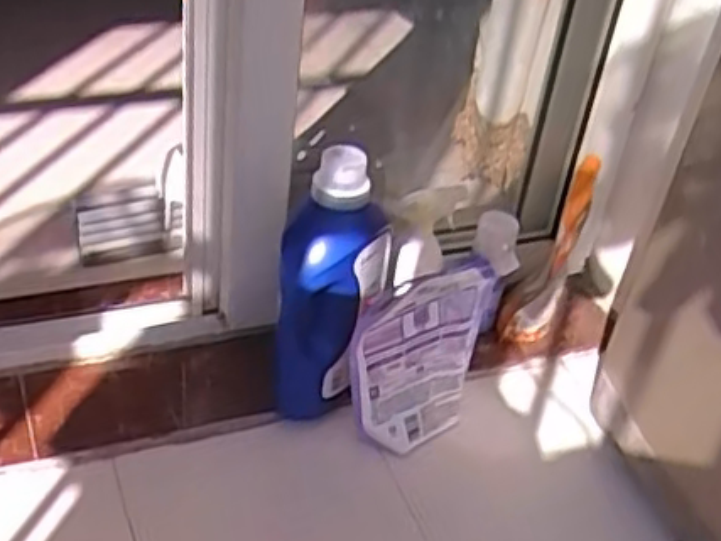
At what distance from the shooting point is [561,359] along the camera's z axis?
4.251 ft

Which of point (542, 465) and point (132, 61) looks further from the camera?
point (132, 61)

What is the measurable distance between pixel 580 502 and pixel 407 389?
0.777 ft

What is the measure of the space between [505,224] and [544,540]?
396mm

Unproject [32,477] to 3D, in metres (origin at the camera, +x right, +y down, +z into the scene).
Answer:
(-0.355, 0.224, 1.036)

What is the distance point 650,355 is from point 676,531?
0.20 m

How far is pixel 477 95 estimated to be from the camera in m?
1.45

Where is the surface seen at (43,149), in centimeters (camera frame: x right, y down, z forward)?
(-49.3, -18.7, 148.9)

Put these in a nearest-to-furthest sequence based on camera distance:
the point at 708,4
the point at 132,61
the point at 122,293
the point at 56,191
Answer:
the point at 708,4 < the point at 122,293 < the point at 56,191 < the point at 132,61

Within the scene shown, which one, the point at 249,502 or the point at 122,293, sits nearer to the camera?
the point at 249,502

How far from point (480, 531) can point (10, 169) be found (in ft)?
2.92

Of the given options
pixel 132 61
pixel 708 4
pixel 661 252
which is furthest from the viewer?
pixel 132 61

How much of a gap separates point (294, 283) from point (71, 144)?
2.199ft

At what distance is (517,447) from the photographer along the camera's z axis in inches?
46.51

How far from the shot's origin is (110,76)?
176.0 cm

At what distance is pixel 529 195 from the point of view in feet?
4.48

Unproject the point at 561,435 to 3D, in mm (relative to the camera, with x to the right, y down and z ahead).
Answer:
(247, 203, 1197)

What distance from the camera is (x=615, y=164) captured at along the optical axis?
1295 millimetres

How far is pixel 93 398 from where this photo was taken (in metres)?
1.15

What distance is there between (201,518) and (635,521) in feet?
1.58

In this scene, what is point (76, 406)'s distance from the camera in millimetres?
1139

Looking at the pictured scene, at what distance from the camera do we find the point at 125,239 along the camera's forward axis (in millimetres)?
1307

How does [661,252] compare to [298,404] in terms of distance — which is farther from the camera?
[298,404]
